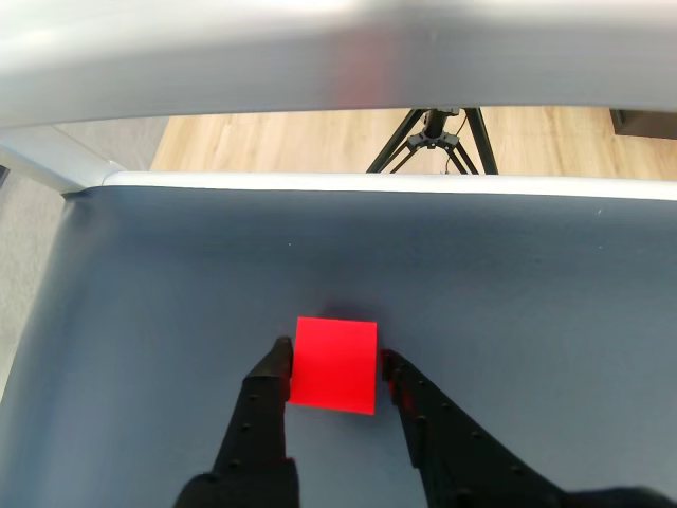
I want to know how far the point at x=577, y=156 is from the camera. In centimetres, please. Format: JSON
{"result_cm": 84.5}
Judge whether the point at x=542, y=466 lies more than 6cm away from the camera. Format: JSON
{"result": true}
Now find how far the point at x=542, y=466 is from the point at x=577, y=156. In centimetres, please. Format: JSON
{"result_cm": 109.6}
